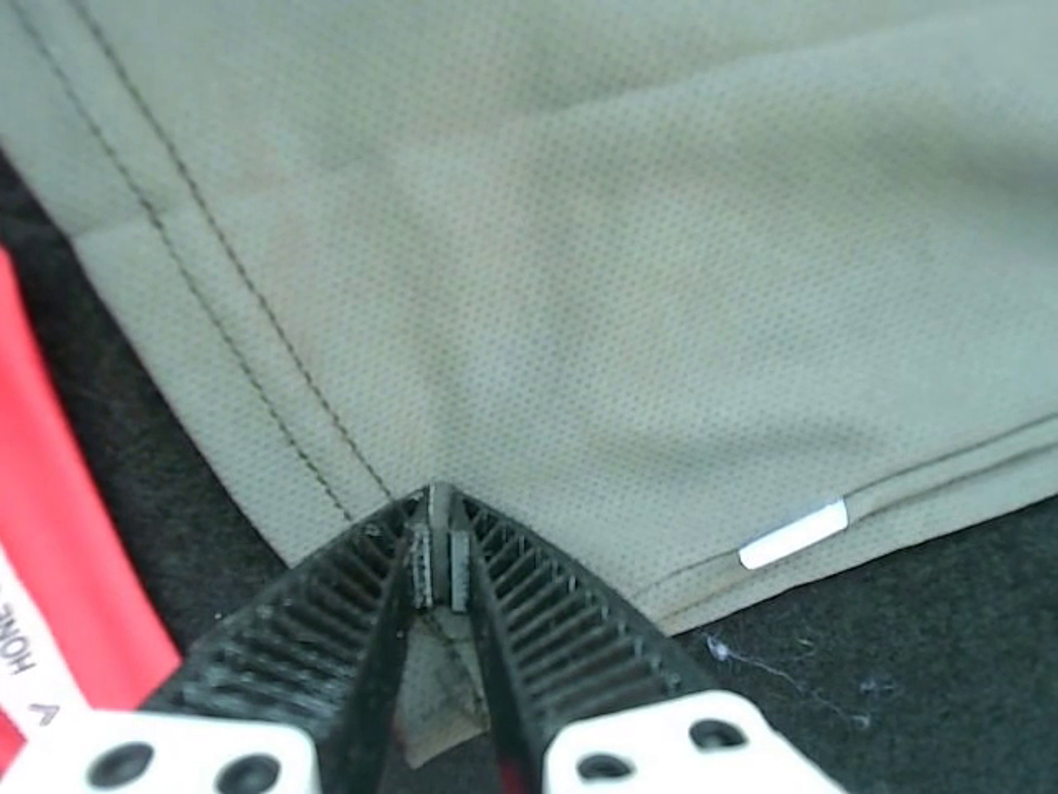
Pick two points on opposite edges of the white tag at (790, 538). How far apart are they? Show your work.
True span: about 2.4 cm
Endpoints: (741, 562), (847, 512)
Apparent span = sqrt((847 - 741)^2 + (562 - 512)^2) = 117 px
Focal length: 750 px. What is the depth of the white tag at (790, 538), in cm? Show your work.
Depth = focal length * true span / apparent span = 750 * 2.4 / 117 = 15.4 cm
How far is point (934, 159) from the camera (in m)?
0.145
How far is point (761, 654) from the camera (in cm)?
15.3
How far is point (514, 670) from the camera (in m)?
0.100
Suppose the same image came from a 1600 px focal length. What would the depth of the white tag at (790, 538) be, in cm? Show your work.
Depth = focal length * true span / apparent span = 1600 * 2.4 / 117 = 32.8 cm
